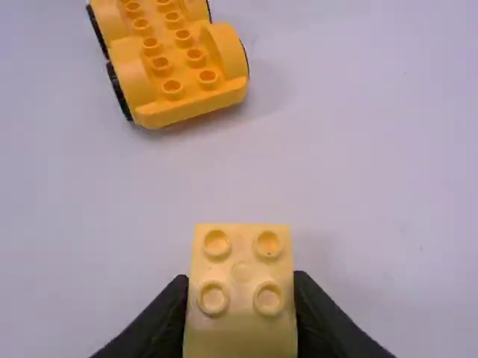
**how far do my fingers have to go to hit the small yellow block seen at (x=240, y=271), each way
Answer in cm. Roughly is fine.**
left 0, then up 1, then back 0

